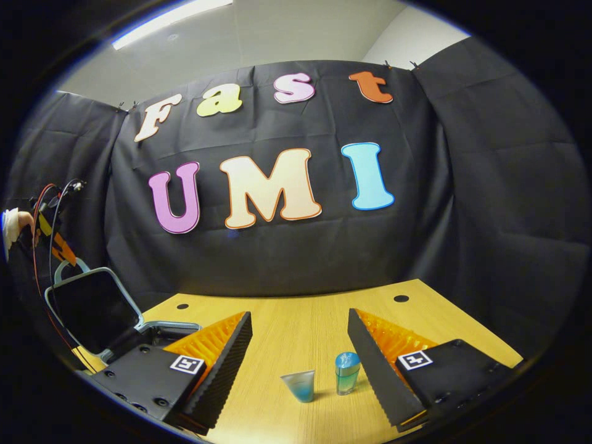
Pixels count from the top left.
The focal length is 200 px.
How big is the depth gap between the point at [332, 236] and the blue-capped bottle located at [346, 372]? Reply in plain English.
Something like 55.8 centimetres.

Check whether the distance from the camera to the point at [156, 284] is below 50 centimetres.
No.

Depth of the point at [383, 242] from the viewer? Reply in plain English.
76.6 centimetres or so.

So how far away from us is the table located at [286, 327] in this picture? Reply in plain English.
About 56.5 centimetres.

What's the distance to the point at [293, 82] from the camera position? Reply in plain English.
I'd say 81.8 centimetres.

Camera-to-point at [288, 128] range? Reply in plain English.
I'd say 80.1 centimetres.

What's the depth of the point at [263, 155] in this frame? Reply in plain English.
Somewhere near 79.3 centimetres.

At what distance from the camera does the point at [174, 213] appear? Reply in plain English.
78.2 centimetres from the camera.

